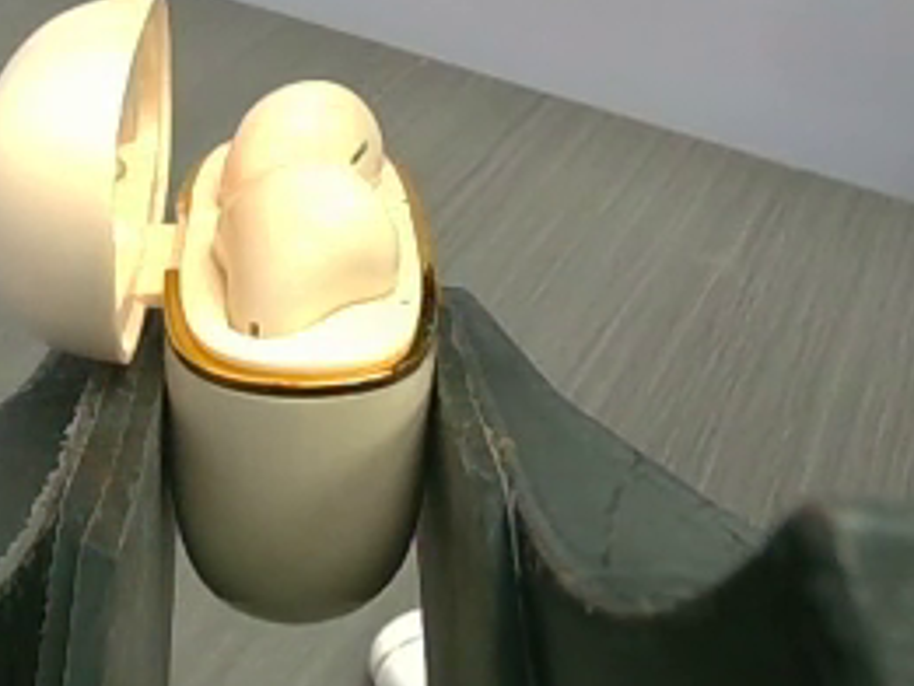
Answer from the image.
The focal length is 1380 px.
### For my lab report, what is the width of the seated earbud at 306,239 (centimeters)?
1.4

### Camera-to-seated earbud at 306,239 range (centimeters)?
10.6

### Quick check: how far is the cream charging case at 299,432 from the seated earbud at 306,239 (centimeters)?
1.5

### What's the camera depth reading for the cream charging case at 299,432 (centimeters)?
10.4

